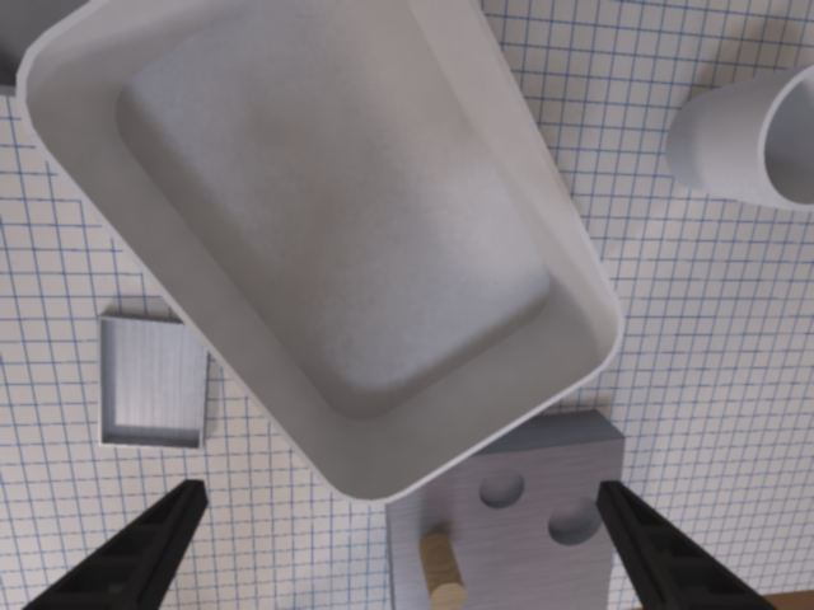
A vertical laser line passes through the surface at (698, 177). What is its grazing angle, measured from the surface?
5 degrees
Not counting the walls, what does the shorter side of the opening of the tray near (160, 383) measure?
0.057 meters
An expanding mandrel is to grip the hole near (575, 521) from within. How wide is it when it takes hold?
0.041 meters
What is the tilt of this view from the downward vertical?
19 degrees
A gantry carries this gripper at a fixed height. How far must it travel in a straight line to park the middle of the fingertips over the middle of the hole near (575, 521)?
0.218 meters
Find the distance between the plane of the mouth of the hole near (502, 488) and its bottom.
0.006 meters
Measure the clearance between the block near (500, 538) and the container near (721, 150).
0.160 meters
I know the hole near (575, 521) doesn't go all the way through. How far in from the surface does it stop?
0.011 meters
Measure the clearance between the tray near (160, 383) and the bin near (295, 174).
0.022 meters
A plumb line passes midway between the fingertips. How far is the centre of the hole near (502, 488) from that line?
0.159 meters
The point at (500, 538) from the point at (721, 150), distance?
0.272 meters
